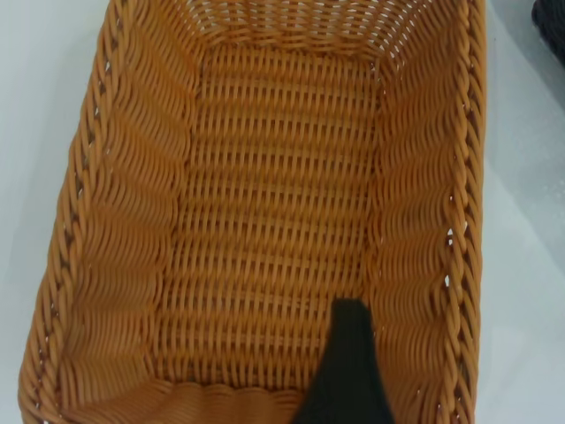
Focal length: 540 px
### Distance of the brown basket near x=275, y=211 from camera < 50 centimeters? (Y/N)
Y

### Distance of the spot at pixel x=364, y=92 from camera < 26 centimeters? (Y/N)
N

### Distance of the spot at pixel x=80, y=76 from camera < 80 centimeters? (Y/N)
Y

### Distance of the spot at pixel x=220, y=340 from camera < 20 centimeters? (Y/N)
N

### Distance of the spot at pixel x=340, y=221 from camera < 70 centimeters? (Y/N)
Y

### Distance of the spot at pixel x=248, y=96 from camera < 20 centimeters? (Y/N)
N

